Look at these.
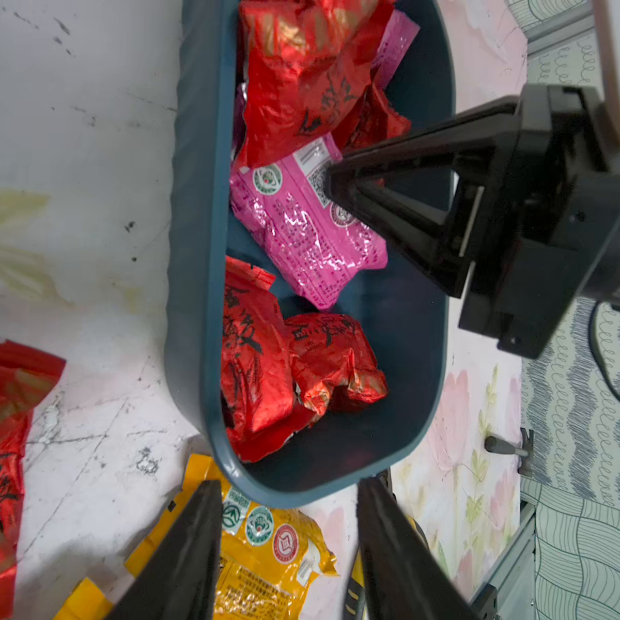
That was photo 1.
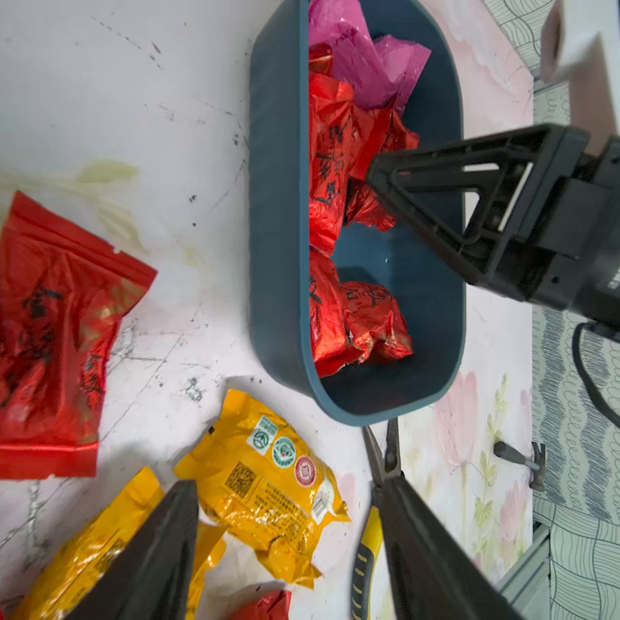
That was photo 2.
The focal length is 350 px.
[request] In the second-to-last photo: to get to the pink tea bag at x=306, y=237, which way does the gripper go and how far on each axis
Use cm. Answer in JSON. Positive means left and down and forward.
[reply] {"left_cm": -0.8, "down_cm": -3.7, "forward_cm": 10.5}
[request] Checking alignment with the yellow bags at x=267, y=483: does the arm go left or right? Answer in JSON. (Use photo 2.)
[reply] {"result": "left"}
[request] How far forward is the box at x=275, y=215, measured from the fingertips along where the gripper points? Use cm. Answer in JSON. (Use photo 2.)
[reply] {"result_cm": 12.1}
